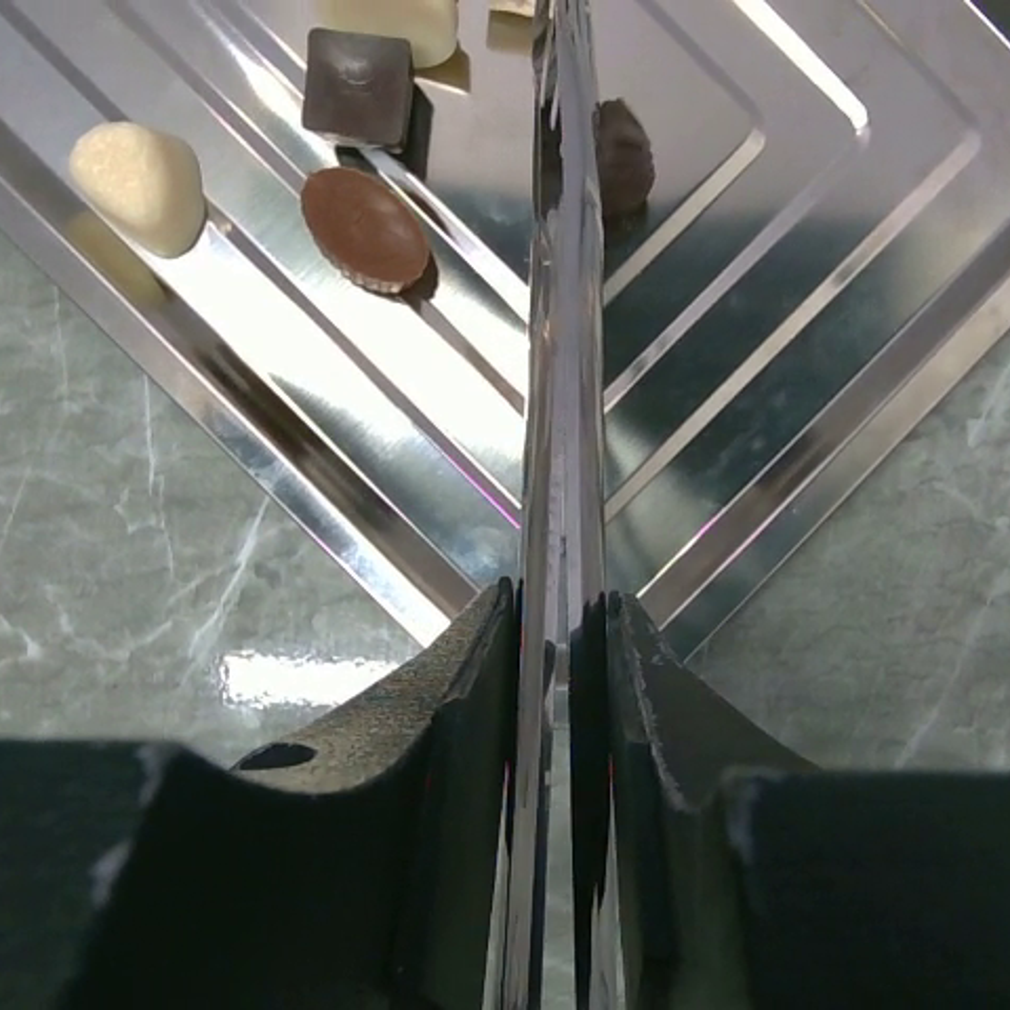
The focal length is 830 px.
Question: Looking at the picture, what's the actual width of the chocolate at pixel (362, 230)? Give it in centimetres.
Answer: 2.4 cm

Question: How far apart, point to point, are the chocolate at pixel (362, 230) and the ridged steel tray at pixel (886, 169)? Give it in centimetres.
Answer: 14.9 cm

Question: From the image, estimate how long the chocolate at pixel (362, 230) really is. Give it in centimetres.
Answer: 3.7 cm

